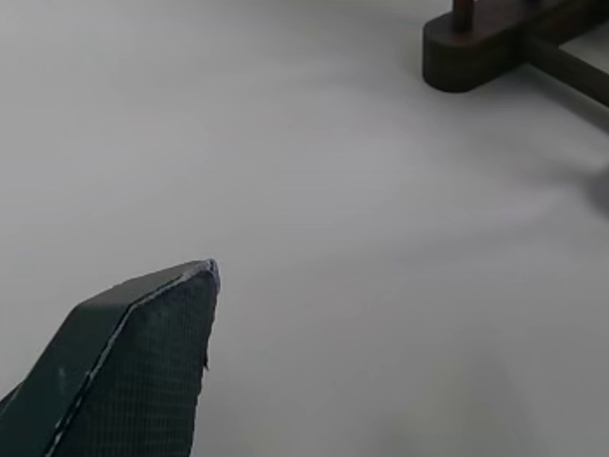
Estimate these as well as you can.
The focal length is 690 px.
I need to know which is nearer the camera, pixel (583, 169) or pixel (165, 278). pixel (165, 278)
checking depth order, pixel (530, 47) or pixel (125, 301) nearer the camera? pixel (125, 301)
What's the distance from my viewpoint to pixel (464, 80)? 23.4 centimetres
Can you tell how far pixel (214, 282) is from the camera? 10.4 centimetres
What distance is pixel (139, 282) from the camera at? 8.9 centimetres
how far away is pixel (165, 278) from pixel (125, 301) 1.2 centimetres
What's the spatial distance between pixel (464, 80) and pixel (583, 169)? 5.6 centimetres
